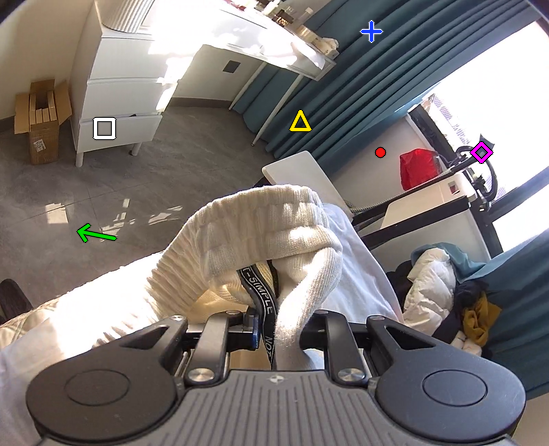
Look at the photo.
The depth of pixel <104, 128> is 70.2 centimeters.
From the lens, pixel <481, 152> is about 77.6 centimeters away.
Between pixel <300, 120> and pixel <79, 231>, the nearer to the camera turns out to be pixel <79, 231>.
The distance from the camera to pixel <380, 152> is 132.1 centimeters.
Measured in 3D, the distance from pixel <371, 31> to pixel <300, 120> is 73.8 centimeters.
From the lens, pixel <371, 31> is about 101.3 centimeters away.
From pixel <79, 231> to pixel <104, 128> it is 38.2 centimeters.
